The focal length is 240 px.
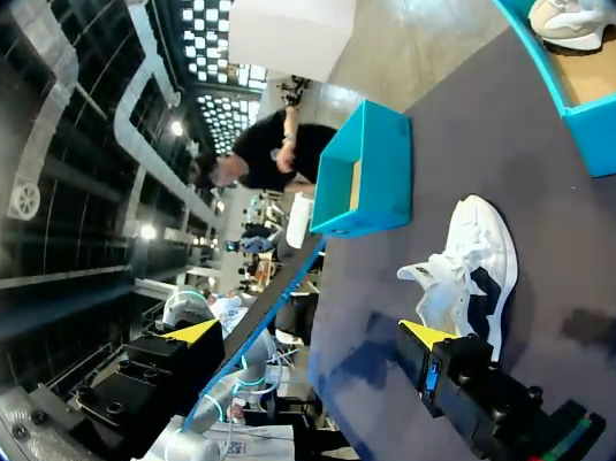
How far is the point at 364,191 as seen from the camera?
49.1 centimetres

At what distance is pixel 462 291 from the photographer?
239 millimetres

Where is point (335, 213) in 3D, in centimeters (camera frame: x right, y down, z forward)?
(9.9, -6.2, 86.4)

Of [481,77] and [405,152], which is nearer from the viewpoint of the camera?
[481,77]

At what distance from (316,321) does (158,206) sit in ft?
24.002

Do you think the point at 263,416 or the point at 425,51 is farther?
the point at 263,416

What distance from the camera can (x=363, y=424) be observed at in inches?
18.80

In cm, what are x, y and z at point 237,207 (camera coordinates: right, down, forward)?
(-214.2, -70.9, 716.2)

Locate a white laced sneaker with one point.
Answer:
(565, 6)

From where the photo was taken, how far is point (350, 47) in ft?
13.004

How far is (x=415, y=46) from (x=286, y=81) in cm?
521.5

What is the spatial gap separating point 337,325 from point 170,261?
7639 mm

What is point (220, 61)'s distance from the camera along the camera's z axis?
5317 mm

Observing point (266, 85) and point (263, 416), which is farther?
point (266, 85)

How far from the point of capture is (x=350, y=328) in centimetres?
70.0

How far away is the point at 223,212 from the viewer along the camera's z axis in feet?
24.596

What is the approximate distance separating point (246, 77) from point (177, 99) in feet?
7.456

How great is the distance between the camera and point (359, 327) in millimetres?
646
